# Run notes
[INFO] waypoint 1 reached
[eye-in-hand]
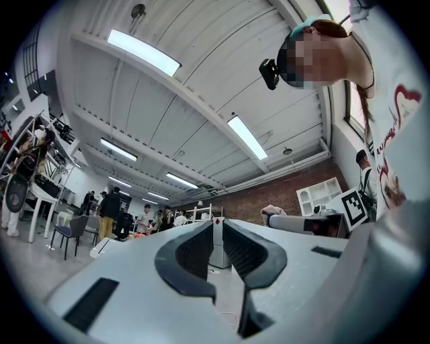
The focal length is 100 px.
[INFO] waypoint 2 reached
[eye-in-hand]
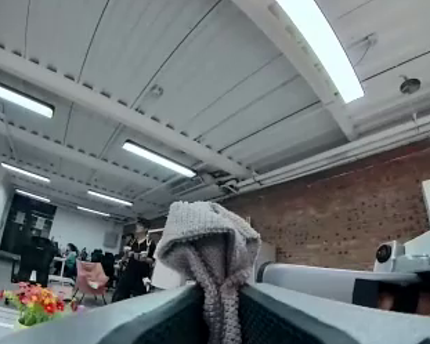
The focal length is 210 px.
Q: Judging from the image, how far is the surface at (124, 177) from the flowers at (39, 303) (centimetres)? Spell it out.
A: Four hundred fifty-three centimetres
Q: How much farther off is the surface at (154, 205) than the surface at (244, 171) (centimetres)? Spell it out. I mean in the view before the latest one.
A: Two hundred sixty centimetres
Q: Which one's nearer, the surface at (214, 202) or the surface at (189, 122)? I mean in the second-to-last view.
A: The surface at (189, 122)
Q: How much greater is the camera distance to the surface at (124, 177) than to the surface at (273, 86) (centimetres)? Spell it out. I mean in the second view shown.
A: Two hundred forty-four centimetres
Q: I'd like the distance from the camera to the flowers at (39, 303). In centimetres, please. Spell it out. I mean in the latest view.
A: Forty centimetres
